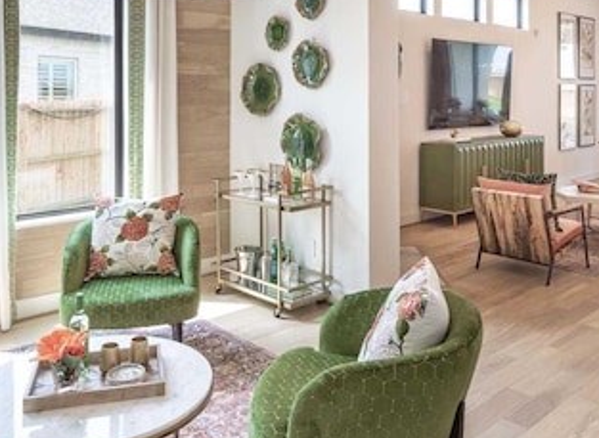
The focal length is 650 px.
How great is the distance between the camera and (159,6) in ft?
15.4

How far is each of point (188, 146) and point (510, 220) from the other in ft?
8.65

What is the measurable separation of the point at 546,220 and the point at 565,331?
1.12 m

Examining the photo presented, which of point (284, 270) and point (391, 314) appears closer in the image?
point (391, 314)

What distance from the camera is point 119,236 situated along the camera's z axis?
12.4 ft

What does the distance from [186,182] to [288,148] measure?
89 cm

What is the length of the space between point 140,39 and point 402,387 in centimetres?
364

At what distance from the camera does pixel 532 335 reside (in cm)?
406

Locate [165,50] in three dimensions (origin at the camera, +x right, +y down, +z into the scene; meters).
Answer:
(-0.99, -1.25, 4.77)

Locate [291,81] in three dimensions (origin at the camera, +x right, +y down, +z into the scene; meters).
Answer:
(-0.06, -1.03, 4.80)

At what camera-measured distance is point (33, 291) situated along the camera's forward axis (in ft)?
14.6

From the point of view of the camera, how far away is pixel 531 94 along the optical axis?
30.7 feet

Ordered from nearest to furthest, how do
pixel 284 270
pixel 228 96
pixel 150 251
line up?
pixel 150 251
pixel 284 270
pixel 228 96

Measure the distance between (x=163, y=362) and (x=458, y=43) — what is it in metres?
6.42

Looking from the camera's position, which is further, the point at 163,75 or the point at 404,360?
the point at 163,75

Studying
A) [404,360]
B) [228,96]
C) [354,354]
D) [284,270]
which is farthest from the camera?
[228,96]

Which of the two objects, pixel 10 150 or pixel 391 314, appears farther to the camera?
pixel 10 150

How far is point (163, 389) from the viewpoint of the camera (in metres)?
2.34

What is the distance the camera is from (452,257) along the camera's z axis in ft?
20.1

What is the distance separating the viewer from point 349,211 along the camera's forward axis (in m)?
4.51

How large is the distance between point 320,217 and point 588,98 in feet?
25.8

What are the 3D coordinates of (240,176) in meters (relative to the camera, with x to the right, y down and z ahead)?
(-0.48, -0.34, 5.17)

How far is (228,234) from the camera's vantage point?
5461 mm
